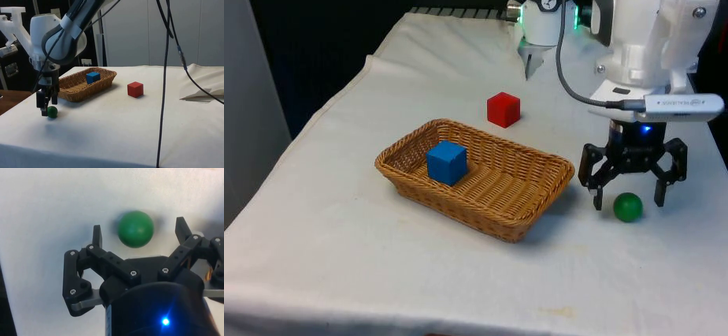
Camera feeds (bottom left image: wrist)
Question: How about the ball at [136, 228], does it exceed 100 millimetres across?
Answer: no

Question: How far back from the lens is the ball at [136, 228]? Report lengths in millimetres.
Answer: 233 millimetres

